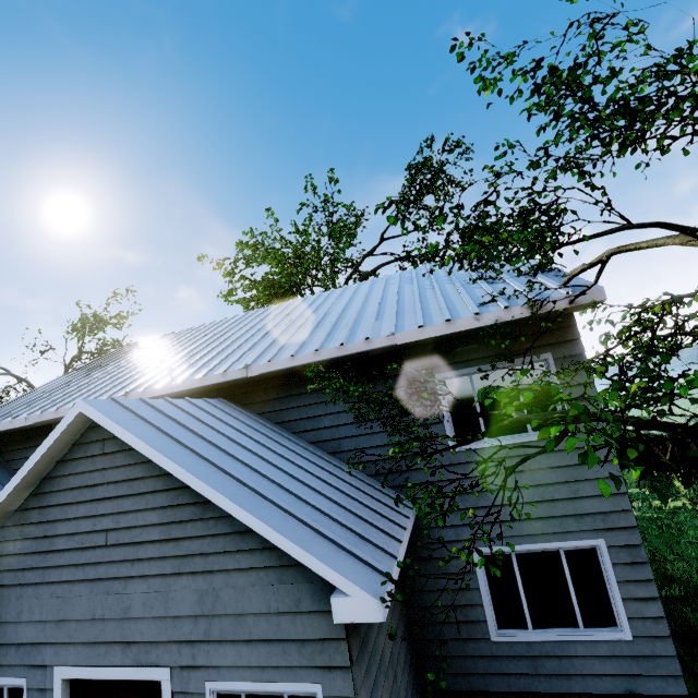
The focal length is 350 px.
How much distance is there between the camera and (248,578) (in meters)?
3.84

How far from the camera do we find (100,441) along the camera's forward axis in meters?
4.65

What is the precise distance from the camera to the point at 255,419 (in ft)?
22.3

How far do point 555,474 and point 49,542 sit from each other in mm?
7485

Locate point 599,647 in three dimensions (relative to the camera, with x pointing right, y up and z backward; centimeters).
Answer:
(379, -452, -529)

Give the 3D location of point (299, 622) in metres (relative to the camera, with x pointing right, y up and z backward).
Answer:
(-0.51, -2.82, -3.61)

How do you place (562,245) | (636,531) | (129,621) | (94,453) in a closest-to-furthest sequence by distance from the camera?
(562,245)
(129,621)
(94,453)
(636,531)

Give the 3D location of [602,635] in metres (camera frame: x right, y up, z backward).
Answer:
(3.84, -4.34, -5.29)

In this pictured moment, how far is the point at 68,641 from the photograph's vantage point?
432 cm

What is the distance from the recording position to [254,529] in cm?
358

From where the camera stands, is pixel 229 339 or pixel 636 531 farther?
pixel 229 339

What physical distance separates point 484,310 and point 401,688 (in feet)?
18.6

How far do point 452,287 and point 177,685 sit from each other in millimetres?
7909

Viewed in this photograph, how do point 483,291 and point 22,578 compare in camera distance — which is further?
point 483,291

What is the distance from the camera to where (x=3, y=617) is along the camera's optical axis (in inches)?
183

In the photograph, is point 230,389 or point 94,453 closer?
point 94,453

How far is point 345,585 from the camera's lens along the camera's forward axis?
129 inches

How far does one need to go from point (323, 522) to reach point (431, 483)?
174 centimetres

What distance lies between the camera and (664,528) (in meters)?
10.3

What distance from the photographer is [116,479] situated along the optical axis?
448cm

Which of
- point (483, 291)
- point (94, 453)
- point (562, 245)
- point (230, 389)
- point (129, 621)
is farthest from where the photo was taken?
point (230, 389)

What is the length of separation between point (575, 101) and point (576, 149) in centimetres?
61

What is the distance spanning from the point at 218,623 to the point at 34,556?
2.92 meters
